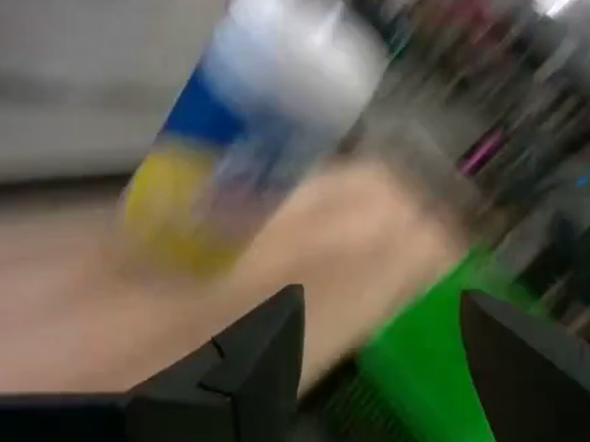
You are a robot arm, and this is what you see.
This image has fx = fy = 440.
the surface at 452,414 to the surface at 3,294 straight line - 0.312 m
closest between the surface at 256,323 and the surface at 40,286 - the surface at 256,323
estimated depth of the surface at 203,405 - 0.050 m
